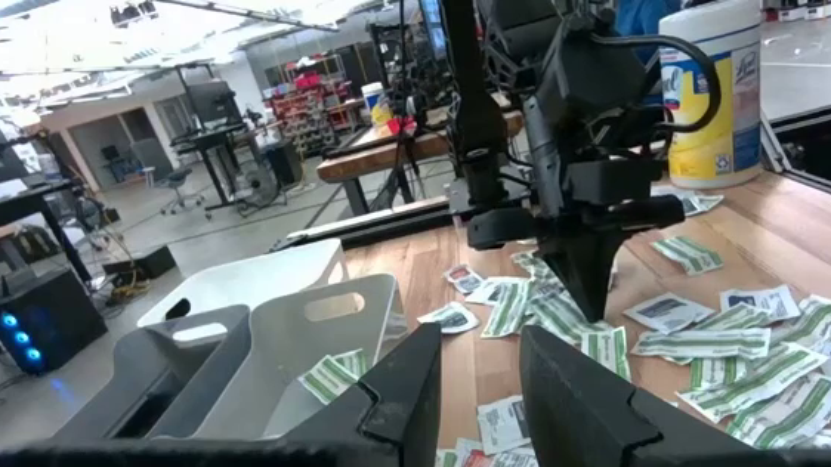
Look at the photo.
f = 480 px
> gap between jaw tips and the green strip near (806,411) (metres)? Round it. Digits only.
0.27
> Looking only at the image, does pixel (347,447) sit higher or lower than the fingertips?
lower
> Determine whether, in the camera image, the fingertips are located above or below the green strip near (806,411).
above
